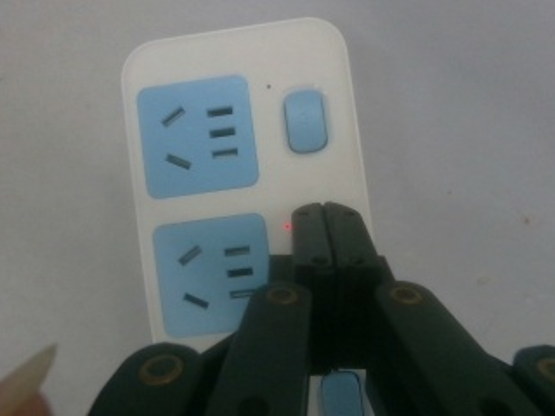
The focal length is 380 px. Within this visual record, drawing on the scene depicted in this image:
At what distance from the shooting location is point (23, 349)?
0.481ft

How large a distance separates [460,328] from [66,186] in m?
0.142

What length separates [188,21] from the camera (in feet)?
0.469

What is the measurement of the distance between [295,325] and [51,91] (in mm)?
139

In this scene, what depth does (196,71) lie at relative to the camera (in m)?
0.114

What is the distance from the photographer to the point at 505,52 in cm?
13.5

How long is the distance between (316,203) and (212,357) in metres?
0.059

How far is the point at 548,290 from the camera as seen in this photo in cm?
13.3

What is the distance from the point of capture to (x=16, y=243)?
0.147 meters

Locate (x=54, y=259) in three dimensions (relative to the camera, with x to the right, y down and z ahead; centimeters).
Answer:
(-8.5, 2.0, 14.6)

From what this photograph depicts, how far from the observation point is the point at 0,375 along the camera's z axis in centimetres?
14.7

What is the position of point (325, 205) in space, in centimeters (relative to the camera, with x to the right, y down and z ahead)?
(1.4, -0.1, 11.0)

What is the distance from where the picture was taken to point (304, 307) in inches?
2.67

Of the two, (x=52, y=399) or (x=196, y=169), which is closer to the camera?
(x=196, y=169)

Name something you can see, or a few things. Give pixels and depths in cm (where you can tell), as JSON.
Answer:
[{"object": "red indicator light", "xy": [287, 226]}, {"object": "small blue rocker switch", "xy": [307, 122], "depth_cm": 11.0}]

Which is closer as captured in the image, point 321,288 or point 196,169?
point 321,288

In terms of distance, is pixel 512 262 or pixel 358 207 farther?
pixel 512 262

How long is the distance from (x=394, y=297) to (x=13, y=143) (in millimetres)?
152
